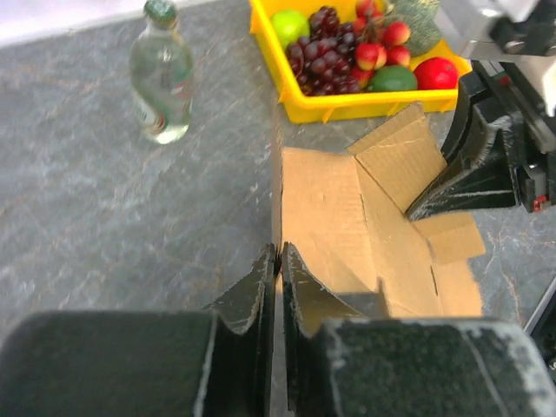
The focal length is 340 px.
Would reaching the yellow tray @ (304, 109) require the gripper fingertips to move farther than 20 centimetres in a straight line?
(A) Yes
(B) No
(A)
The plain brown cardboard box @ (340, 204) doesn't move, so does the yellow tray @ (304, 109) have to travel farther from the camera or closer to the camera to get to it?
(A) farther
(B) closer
(B)
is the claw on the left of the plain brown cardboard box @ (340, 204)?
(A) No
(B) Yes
(B)
